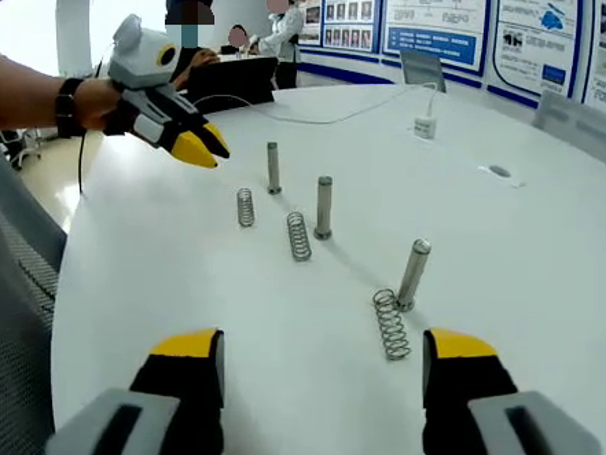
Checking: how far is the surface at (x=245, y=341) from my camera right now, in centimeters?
around 17.6cm

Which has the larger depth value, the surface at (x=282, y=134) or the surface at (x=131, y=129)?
the surface at (x=282, y=134)

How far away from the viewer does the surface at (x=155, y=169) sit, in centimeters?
around 38.0cm

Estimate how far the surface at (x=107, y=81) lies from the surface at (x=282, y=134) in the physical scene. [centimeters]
around 31.5cm

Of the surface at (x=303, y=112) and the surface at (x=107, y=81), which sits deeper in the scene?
the surface at (x=303, y=112)

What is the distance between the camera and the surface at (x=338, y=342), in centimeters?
around 17.6cm

